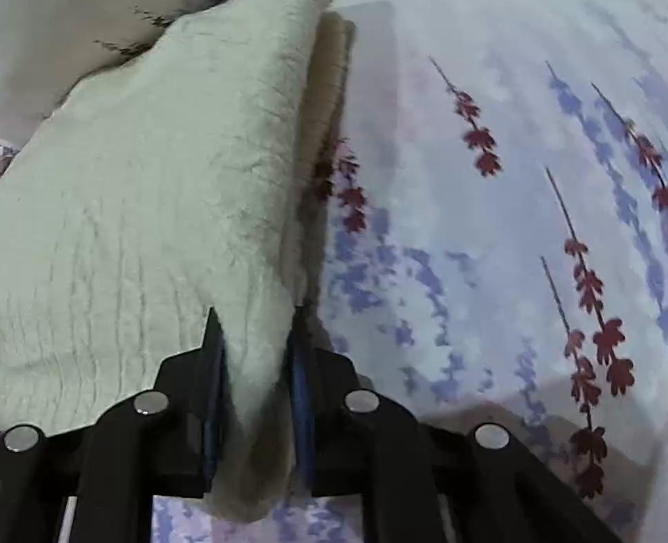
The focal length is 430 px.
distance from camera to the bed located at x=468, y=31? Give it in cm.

I'd say 15.2 cm.

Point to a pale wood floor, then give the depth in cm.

I can't see the pale wood floor here.

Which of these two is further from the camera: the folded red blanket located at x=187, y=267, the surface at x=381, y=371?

The camera can't see the folded red blanket from here.

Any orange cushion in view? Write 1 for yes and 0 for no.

0

